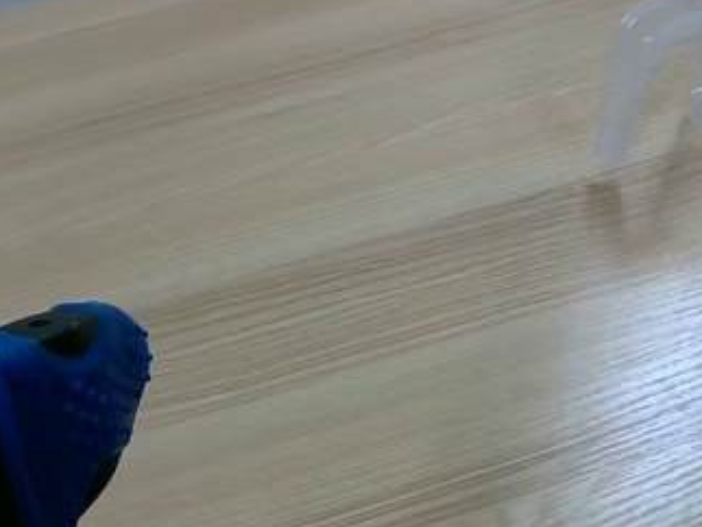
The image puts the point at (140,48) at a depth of 63 centimetres.
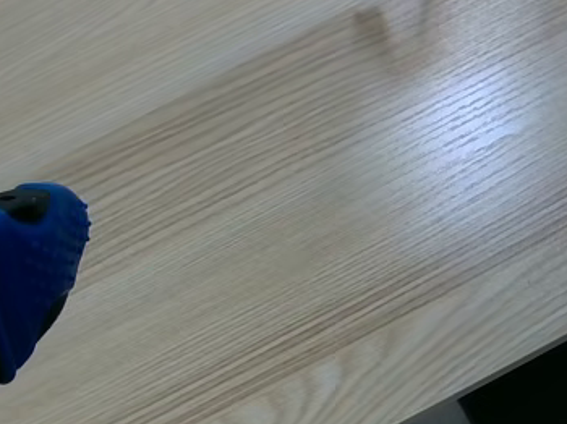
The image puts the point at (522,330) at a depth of 25 centimetres.
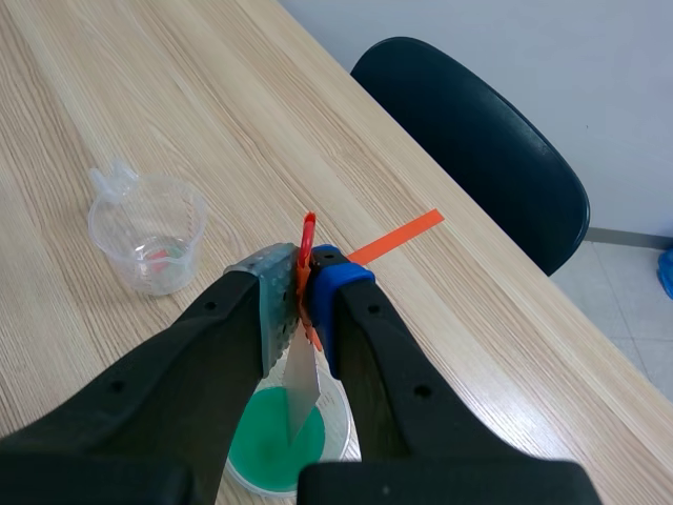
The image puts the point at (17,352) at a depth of 35 centimetres.
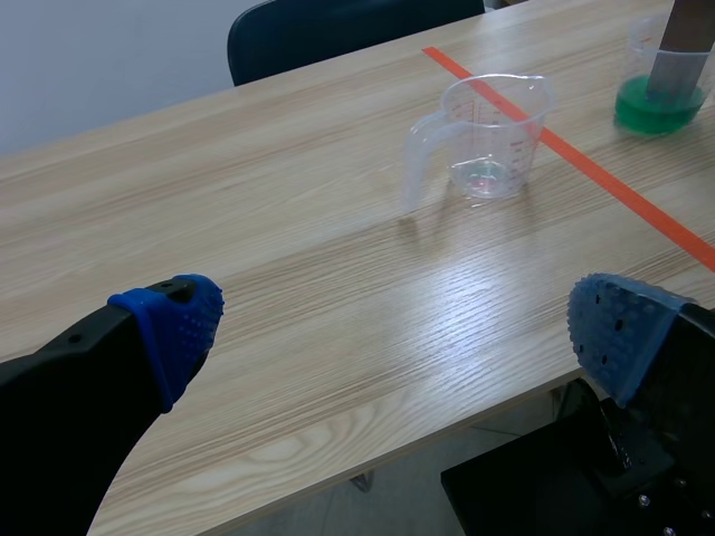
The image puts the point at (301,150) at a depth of 52 centimetres.
